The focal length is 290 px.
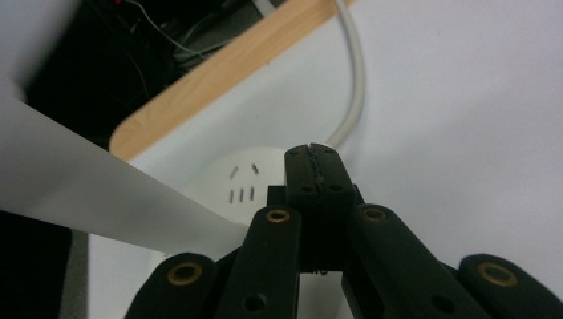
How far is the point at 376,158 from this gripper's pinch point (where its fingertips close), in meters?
0.068

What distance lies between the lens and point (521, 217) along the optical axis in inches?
4.89

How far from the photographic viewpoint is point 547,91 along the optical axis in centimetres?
14.3

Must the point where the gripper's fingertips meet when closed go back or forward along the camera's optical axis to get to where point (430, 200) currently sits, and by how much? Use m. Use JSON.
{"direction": "forward", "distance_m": 0.029}

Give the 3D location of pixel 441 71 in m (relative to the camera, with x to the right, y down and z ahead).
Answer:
(0.096, -0.053, 0.173)

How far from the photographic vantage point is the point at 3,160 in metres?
0.062

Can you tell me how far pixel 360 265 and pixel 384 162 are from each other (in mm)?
100

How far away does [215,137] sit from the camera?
9.01 inches

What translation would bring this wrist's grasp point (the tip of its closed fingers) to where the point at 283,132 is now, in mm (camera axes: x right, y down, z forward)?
(-8, -27, 89)

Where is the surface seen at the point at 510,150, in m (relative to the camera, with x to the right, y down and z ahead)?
(0.110, -0.004, 0.138)

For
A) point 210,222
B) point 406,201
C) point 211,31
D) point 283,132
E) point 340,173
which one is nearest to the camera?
point 340,173

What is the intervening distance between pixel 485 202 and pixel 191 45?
5.707ft

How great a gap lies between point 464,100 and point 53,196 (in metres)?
0.186

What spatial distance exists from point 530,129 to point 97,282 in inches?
11.34

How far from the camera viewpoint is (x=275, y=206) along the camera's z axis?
0.078m

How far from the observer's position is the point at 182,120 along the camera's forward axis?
0.939 feet

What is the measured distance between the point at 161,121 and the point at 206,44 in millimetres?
1417

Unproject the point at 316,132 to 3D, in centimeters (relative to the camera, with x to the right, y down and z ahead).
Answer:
(2.3, -1.8, 19.1)

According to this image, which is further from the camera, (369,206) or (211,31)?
(211,31)

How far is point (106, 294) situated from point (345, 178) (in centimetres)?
20.6

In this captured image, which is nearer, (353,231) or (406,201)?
(353,231)

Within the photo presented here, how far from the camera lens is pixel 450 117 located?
15.7cm

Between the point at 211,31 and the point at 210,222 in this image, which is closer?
the point at 210,222

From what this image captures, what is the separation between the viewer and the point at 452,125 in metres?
0.155

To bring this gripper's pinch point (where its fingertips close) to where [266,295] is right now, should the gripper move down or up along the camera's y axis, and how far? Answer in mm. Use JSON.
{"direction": "down", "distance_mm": 16}

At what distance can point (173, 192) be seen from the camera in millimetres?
107

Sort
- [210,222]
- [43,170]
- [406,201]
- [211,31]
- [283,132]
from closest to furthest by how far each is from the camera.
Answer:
[43,170], [210,222], [406,201], [283,132], [211,31]
